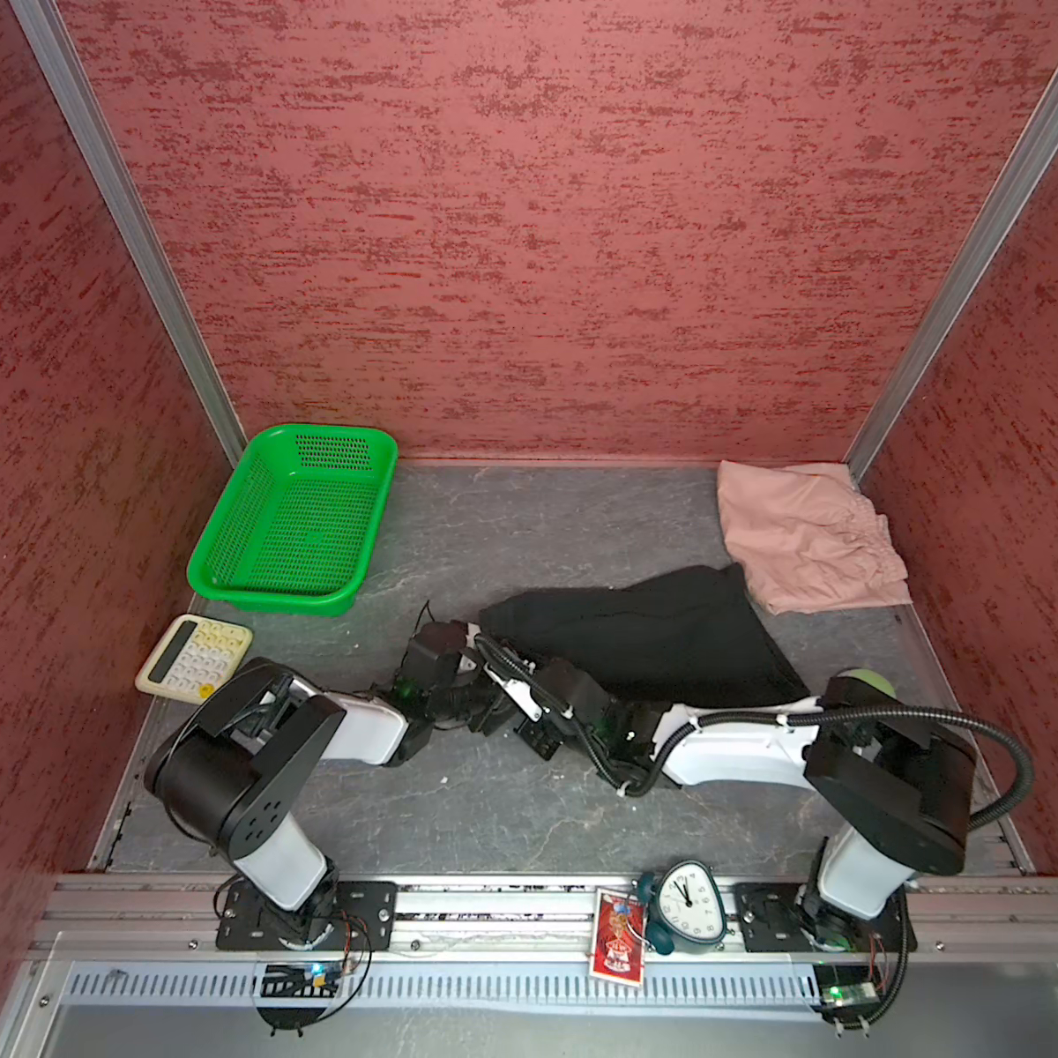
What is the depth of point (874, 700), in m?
0.50
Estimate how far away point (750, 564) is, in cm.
105.7
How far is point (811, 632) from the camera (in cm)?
101.3
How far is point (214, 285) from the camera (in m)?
0.98
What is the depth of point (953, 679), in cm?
100.8
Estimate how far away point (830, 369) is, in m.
1.11
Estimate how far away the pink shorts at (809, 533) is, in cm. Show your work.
Opposite edges: (730, 540), (888, 526)
Real span ~ 27.1 cm
Span in pixels = sqrt((888 - 730)**2 + (540 - 526)**2) = 159 px
Focal length ~ 640 px
Distance = focal length * real span / span in pixels = 640 * 27.1 / 159 = 109.1 cm
